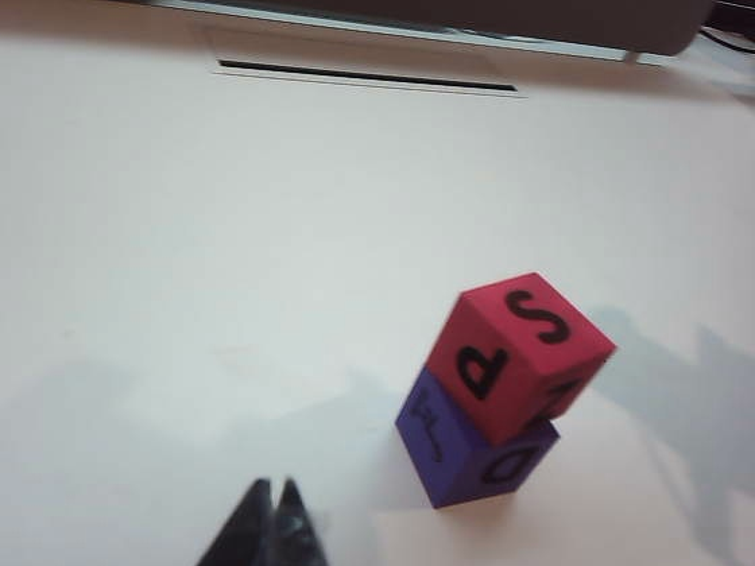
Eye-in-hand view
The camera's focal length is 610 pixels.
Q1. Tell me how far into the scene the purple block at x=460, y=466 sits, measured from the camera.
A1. about 282 millimeters

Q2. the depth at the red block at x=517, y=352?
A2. about 255 millimeters

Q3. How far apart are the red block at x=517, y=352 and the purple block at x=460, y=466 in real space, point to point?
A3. about 66 millimeters

